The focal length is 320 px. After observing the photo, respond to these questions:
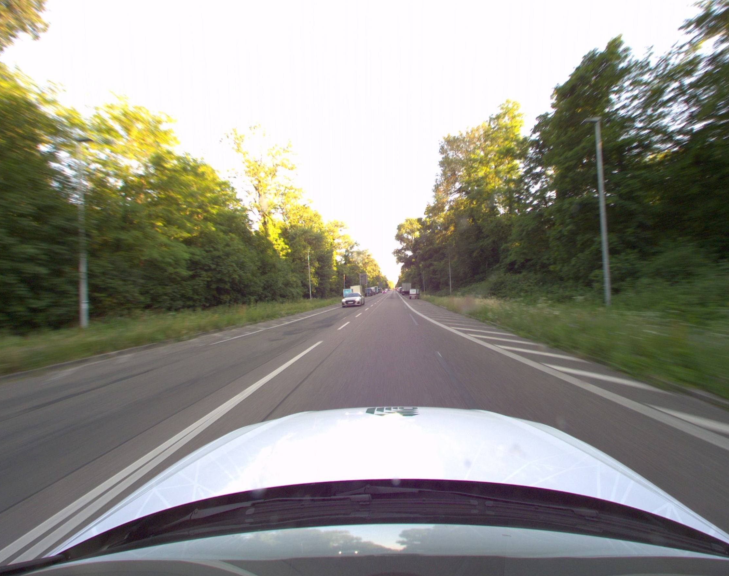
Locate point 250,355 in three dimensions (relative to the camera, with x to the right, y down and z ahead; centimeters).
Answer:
(-284, 168, 822)

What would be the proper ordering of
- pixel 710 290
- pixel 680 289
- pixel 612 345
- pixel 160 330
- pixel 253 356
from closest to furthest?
1. pixel 612 345
2. pixel 253 356
3. pixel 710 290
4. pixel 680 289
5. pixel 160 330

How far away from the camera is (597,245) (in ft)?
52.9

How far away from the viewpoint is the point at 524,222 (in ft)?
82.8

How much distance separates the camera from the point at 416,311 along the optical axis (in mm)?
21173

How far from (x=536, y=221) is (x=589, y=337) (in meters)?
20.9

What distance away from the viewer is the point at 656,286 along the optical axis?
10.9m

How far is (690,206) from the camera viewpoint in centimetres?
1541

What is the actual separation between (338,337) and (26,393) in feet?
21.9

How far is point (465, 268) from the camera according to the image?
139ft

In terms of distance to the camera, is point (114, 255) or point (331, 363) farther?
point (114, 255)

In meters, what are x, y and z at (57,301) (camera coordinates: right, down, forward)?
(-12.96, 0.56, 14.45)

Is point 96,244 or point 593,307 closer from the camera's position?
point 593,307

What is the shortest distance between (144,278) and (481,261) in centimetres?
3908

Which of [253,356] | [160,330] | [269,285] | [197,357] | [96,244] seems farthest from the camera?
[269,285]

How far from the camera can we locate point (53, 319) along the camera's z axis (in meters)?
14.3

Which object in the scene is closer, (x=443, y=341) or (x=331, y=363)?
(x=331, y=363)

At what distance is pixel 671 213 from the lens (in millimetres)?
18056

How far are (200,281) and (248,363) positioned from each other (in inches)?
685

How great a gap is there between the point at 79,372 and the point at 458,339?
31.6ft

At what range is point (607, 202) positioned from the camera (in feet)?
48.3

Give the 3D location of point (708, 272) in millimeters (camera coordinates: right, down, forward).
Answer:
(11974, -536, 10081)

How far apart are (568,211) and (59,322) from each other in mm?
26681
